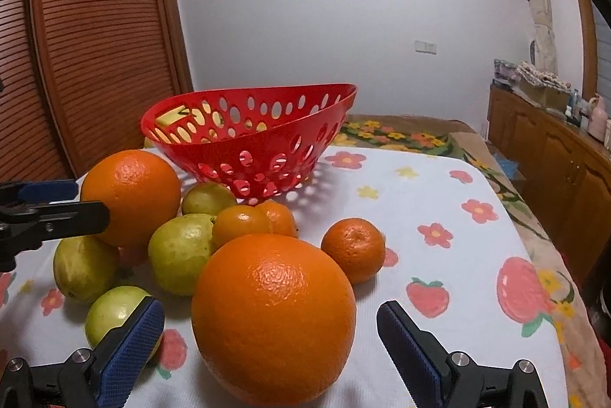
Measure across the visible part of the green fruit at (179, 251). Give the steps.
True span ≈ 5.4 cm
Endpoints: (178, 295), (181, 216)
Apparent span = √((181 − 178)² + (295 − 216)²) = 79 px
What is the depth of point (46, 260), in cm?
24.8
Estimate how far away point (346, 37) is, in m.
1.605
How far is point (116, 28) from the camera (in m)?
0.744
